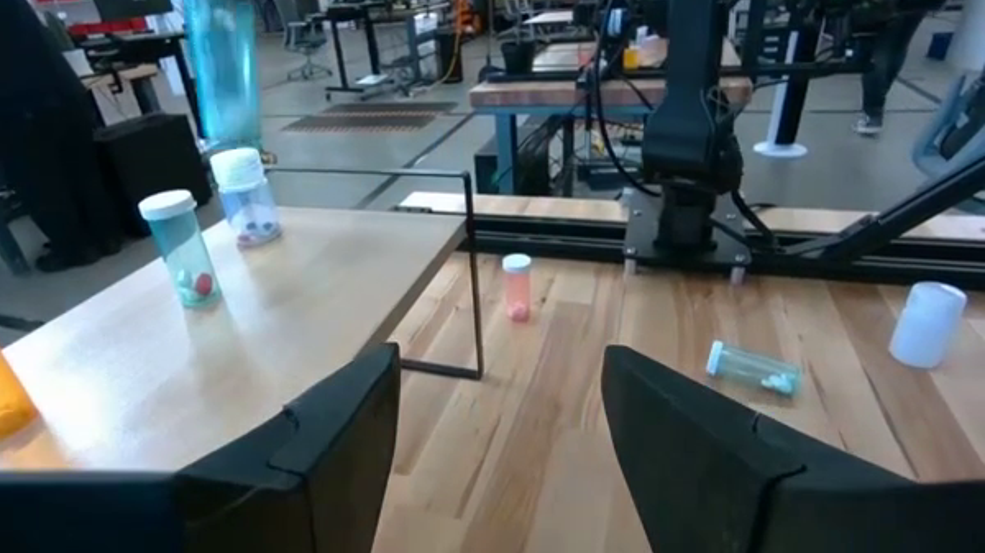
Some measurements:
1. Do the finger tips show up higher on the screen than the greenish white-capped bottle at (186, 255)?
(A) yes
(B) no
B
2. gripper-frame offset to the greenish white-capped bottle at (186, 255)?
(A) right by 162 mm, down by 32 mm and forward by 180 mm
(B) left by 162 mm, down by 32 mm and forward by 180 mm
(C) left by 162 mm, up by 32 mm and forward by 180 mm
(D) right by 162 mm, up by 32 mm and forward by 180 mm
B
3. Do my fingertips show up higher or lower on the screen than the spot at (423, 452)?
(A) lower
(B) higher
B
